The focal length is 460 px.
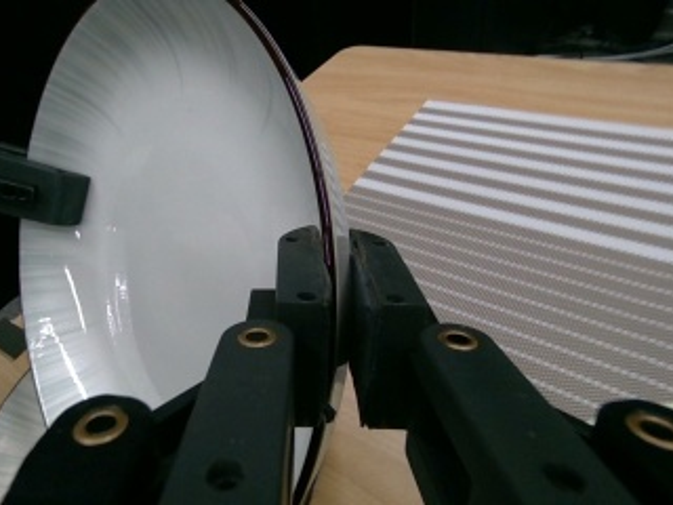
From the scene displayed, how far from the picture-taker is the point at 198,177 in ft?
0.523

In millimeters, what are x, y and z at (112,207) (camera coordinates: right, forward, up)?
(-95, 186, 19)

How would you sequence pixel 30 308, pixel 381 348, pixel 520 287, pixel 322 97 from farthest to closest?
pixel 322 97 > pixel 520 287 > pixel 30 308 > pixel 381 348

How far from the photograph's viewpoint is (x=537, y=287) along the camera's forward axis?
294mm

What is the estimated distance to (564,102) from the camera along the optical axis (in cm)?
43.5

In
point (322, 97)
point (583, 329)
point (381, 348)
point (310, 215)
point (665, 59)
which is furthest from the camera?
point (665, 59)

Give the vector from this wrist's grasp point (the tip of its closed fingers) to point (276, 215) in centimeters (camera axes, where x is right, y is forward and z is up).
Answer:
(-1.6, 2.1, 1.7)

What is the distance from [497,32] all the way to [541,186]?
52.86 inches

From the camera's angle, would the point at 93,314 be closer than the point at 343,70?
Yes

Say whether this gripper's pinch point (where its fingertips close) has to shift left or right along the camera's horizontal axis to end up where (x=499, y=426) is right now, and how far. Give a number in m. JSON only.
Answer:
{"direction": "right", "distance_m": 0.021}

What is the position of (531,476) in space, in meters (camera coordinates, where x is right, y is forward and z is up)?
(0.020, 0.048, -0.023)

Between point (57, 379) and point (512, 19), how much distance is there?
5.712 ft

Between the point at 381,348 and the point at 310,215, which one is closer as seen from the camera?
the point at 381,348

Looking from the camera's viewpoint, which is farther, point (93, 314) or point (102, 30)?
point (93, 314)

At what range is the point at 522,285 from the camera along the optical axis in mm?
296

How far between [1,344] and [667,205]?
19.13 inches

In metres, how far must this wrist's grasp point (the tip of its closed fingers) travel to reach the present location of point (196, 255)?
0.071

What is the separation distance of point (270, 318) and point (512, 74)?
19.24 inches

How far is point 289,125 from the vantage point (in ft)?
0.404

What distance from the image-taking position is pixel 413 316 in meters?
0.077

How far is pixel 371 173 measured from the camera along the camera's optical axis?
402 mm

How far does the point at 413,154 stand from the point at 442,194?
62 millimetres

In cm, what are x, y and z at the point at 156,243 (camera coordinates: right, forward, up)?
(-7.1, 17.4, 0.4)

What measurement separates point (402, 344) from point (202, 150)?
11.1cm

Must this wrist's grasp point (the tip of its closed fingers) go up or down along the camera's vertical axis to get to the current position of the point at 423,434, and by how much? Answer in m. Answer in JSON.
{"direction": "down", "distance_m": 0.022}

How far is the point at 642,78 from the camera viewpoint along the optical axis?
1.457 ft

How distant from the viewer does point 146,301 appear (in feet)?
0.573
